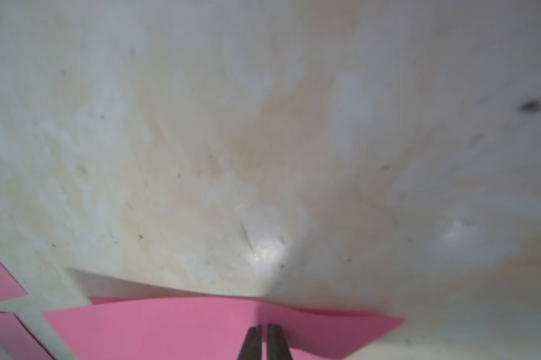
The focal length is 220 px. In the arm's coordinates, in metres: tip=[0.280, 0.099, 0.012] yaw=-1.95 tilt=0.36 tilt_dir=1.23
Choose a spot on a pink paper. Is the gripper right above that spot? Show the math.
Pink paper: pixel (1, 325)
Where the gripper would land: (268, 325)
Offset right in the image ≈ -0.355 m
Offset up in the image ≈ -0.168 m
Image right, in the arm's axes = (cos(yaw), sin(yaw)) = (cos(-1.95), sin(-1.95)) = (-0.370, -0.929)
Image up, in the arm's axes = (-sin(yaw), cos(yaw)) = (0.929, -0.370)
Move = offset right × image right + offset up × image up = -0.355 × (-0.370, -0.929) + (-0.168) × (0.929, -0.370) = (-0.025, 0.392) m
Target = tip + move = (0.280, 0.099) + (-0.025, 0.392) = (0.255, 0.491) m
Length of the move = √((-0.025)² + 0.392²) = 0.393 m
Lined up (within 0.02 m)? 0.393 ≥ 0.02, so no
